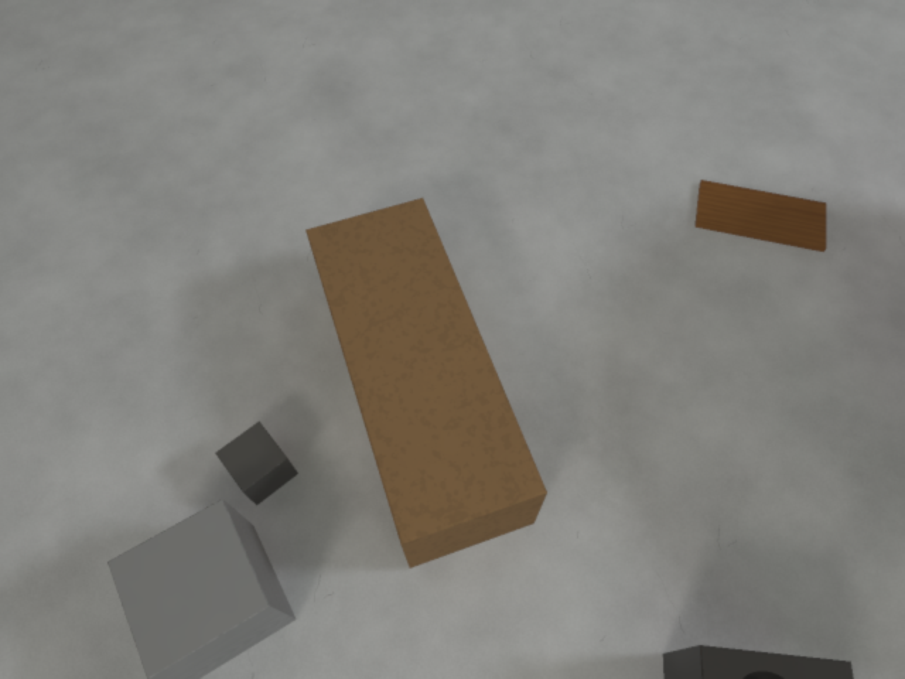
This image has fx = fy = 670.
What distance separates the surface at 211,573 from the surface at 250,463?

5.7 centimeters.

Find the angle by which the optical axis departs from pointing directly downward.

28°.

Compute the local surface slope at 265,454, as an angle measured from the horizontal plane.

0°.

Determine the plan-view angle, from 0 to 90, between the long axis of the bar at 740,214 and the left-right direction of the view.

15°.

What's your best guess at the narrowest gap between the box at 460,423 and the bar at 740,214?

15.6 centimeters.

